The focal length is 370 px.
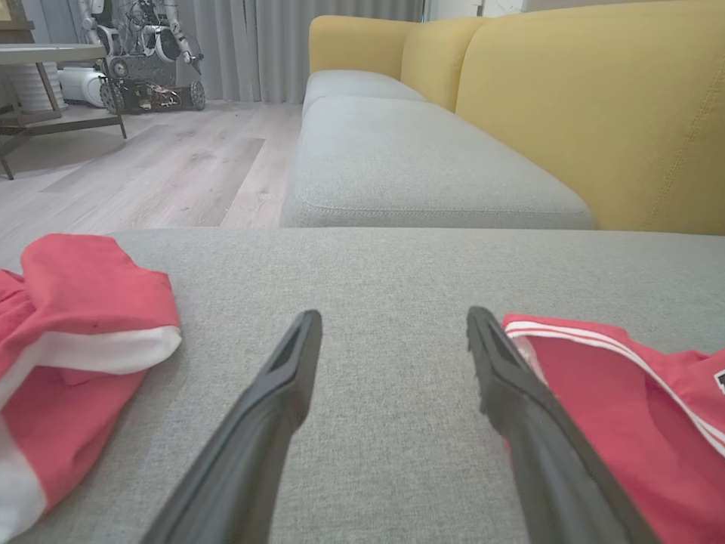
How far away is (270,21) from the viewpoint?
3.154 meters

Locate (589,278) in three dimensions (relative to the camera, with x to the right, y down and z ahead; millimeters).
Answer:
(212, 6, 326)

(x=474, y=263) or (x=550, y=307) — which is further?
(x=474, y=263)

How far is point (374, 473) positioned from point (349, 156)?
635 millimetres

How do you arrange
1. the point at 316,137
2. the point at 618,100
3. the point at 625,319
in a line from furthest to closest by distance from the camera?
the point at 316,137 → the point at 618,100 → the point at 625,319

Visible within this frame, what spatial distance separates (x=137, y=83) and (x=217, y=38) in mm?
853

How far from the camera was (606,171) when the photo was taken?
66.0cm

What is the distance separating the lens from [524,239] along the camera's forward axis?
411mm

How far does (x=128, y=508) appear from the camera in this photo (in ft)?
0.545

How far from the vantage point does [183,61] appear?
9.474 ft

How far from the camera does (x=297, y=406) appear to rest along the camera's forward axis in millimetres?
81

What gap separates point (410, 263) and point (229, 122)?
8.810ft

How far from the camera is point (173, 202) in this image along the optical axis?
4.630 ft

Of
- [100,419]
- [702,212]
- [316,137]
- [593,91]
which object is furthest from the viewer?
[316,137]

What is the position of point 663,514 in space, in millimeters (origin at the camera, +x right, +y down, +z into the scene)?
(125, 101, 134)

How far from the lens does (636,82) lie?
1.959 ft

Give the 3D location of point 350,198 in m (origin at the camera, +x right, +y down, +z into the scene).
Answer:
(-0.017, -0.116, 0.593)

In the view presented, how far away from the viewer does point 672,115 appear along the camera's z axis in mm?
532

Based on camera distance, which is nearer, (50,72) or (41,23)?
(50,72)

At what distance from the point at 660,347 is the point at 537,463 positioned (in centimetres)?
26.2

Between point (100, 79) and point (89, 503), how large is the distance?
335.1 cm

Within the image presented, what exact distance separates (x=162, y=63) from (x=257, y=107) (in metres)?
0.705

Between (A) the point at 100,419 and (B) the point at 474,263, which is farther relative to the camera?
(B) the point at 474,263
